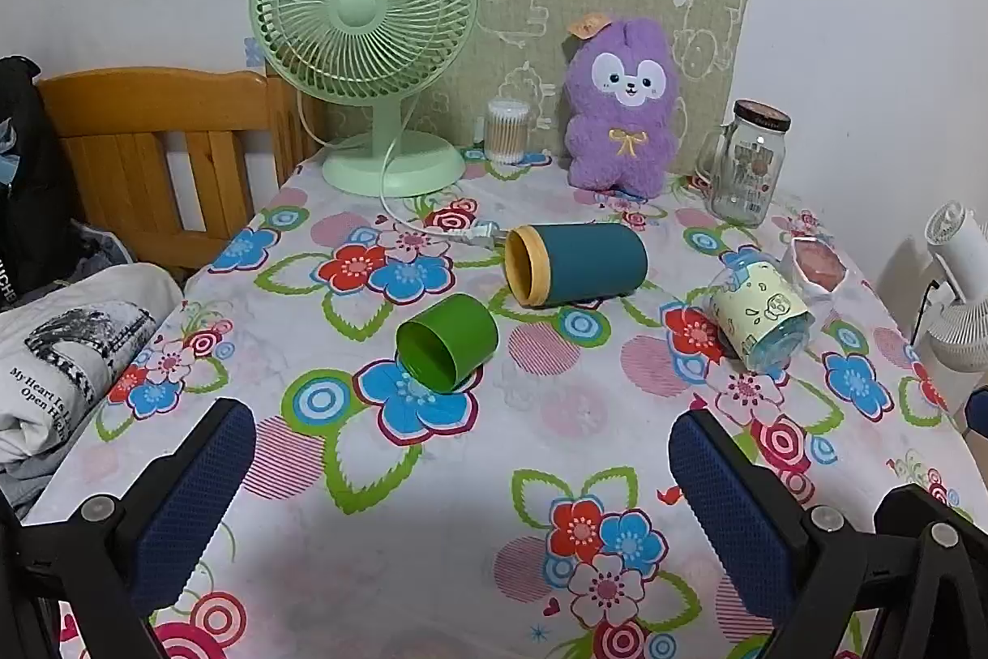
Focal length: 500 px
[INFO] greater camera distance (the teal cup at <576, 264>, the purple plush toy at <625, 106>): purple plush toy
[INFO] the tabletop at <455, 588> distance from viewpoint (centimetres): 21
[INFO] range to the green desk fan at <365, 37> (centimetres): 41
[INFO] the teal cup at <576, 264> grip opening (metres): 0.07
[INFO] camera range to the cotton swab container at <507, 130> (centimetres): 62
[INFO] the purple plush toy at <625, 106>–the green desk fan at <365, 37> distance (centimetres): 30
